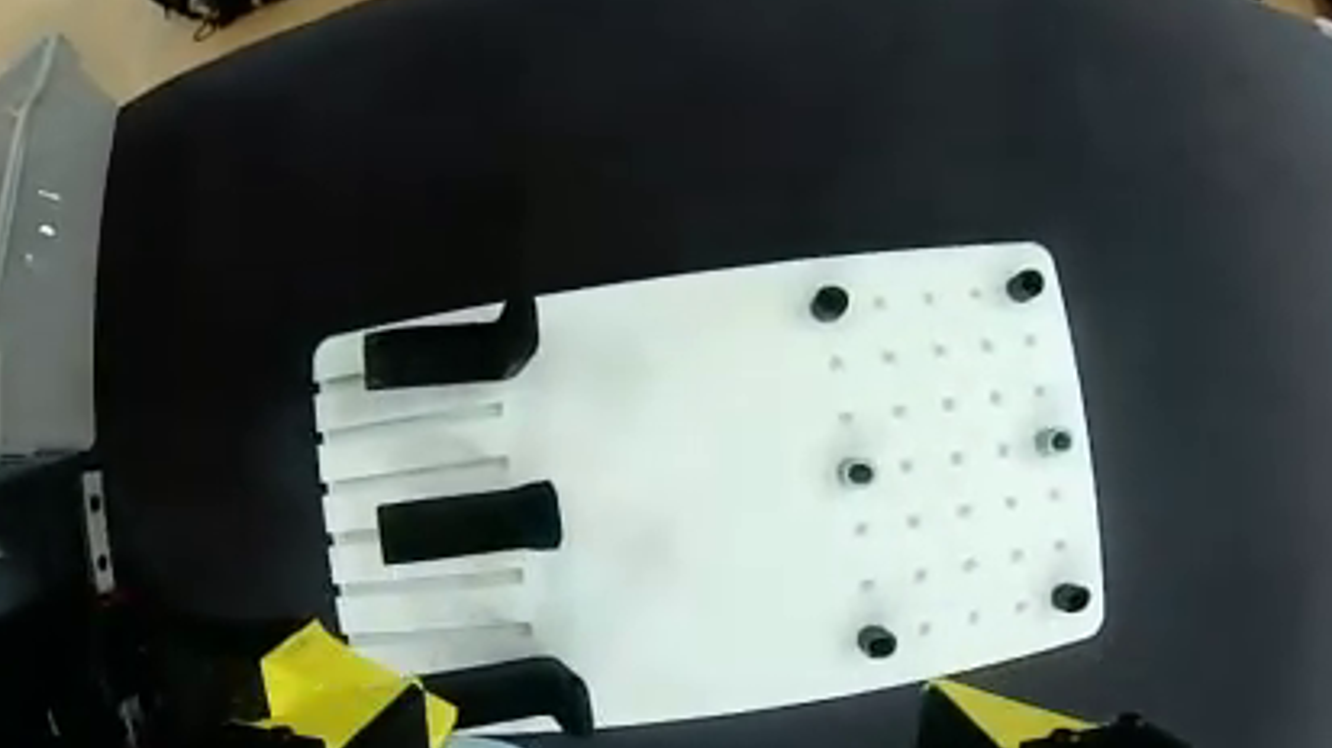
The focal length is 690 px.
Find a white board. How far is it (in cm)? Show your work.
Location: (688, 411)
Edges: (681, 279), (735, 711)
Size in the image = √((735 − 681)² + (711 − 279)²) = 435 px
Actual size ≈ 15.7 cm
Depth = focal length × actual size / size in the image = 690 × 15.7 / 435 = 24.9 cm
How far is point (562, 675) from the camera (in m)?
0.205
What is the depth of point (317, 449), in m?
0.242
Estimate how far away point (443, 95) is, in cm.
25.3
